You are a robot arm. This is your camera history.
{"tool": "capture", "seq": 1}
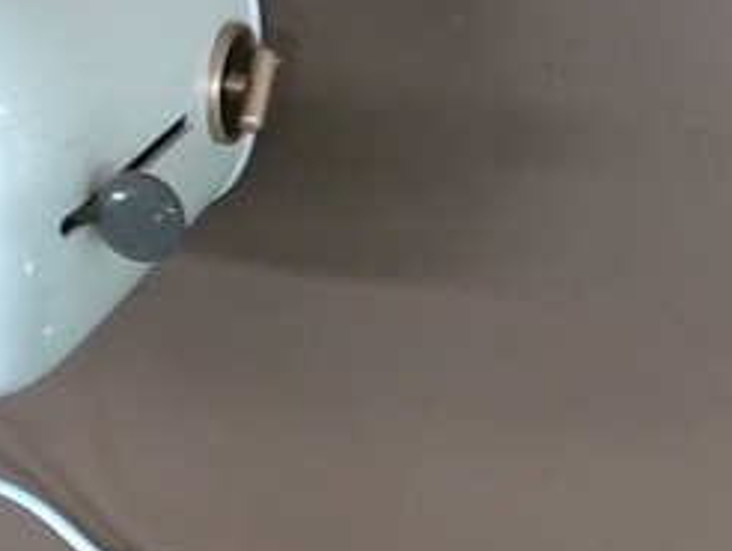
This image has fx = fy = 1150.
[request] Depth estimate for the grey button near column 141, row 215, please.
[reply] 0.288 meters
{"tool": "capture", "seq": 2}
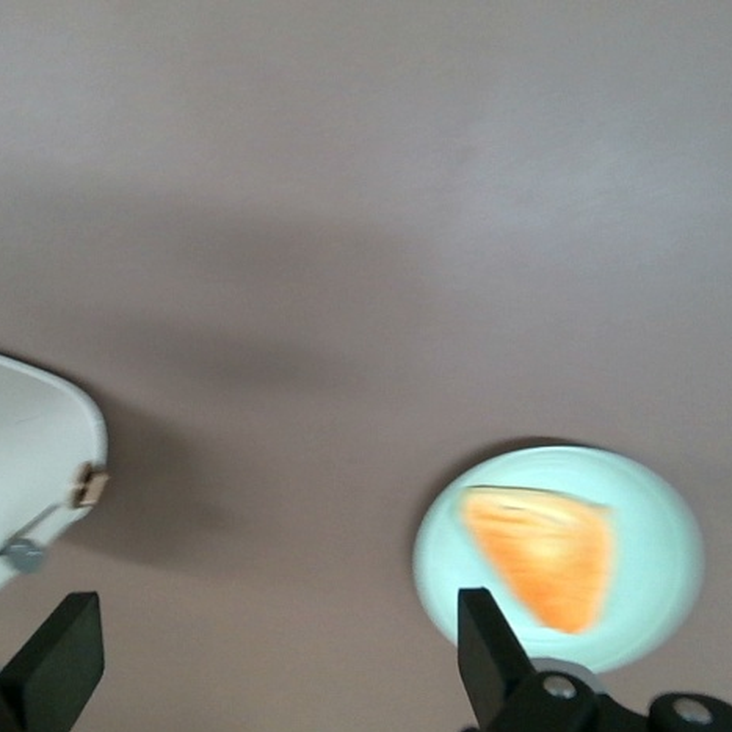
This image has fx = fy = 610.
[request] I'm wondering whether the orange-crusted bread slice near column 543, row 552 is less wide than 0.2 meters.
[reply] Yes
